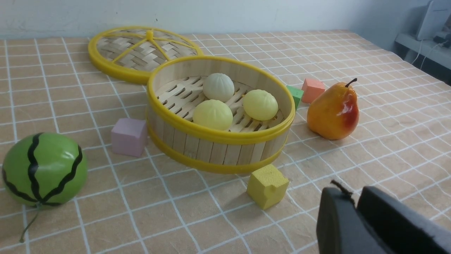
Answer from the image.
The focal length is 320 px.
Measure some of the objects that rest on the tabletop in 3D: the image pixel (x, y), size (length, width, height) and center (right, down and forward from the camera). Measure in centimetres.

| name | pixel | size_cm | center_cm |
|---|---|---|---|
| green toy watermelon | [43, 169] | [6.8, 4.8, 7.2] | [-17.5, 5.1, 31.5] |
| yellow block | [267, 186] | [3.8, 3.3, 3.8] | [5.0, 7.8, 39.2] |

